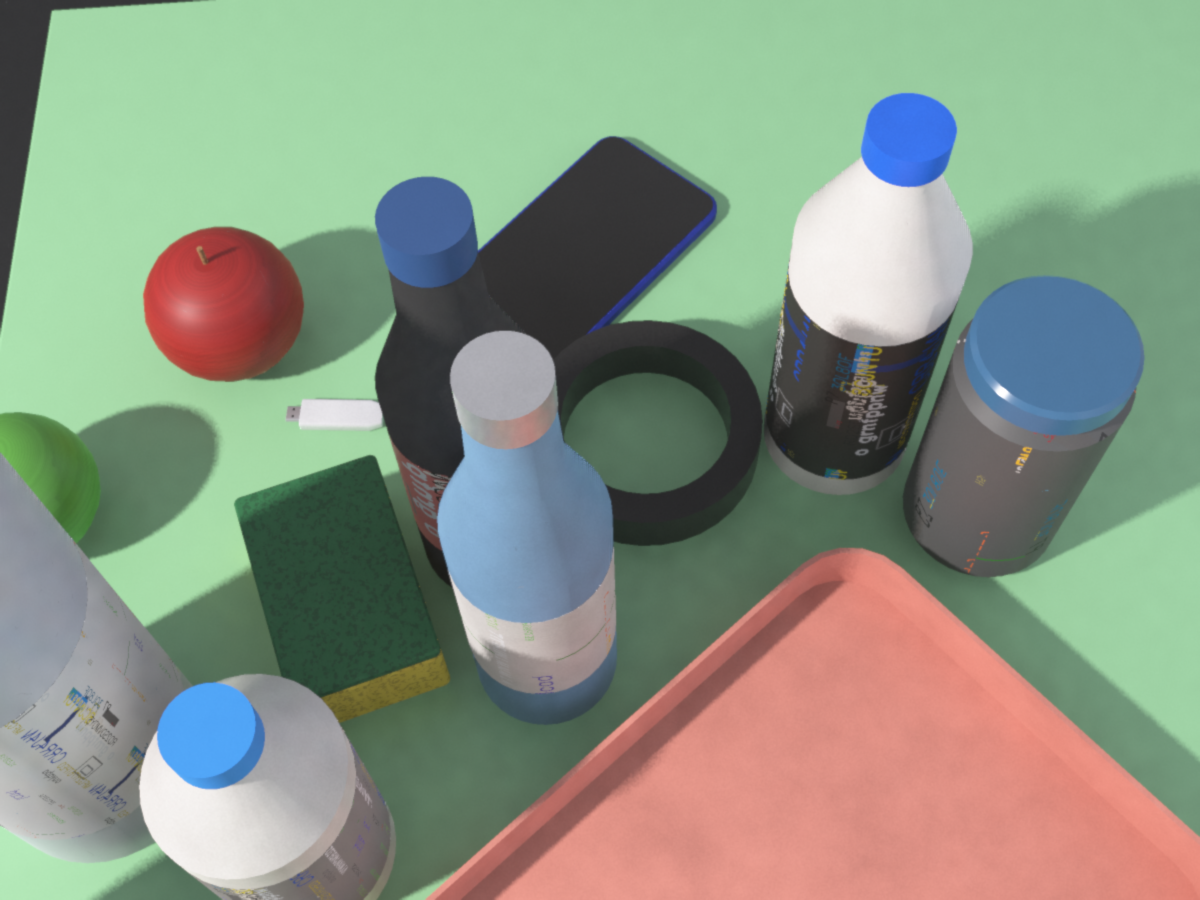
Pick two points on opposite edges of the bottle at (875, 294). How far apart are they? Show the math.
Physical span: about 6.4 cm
Endpoints: (788, 265), (950, 320)
Span in pixels = sqrt((950 - 788)^2 + (320 - 265)^2) = 171 px
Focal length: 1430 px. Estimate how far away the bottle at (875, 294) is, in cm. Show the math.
Depth = focal length * physical span / span in pixels = 1430 * 6.4 / 171 = 53.5 cm
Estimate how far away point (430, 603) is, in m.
0.62
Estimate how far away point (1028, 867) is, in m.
0.56
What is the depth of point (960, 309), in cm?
69.2
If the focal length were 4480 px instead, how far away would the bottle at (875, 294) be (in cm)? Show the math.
Depth = focal length * physical span / span in pixels = 4480 * 6.4 / 171 = 167.7 cm
